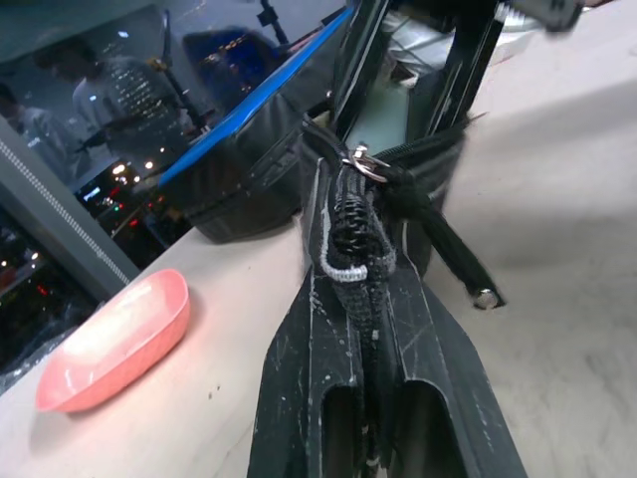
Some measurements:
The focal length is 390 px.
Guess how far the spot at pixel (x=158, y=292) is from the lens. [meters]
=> Roughly 0.407m
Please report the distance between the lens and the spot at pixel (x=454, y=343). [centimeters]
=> Roughly 6.4cm
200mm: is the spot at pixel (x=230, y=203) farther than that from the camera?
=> Yes
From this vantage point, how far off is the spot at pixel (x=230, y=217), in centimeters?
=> Roughly 45.4cm
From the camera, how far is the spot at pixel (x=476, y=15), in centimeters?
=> Roughly 12.0cm
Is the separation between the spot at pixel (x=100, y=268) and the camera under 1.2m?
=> Yes
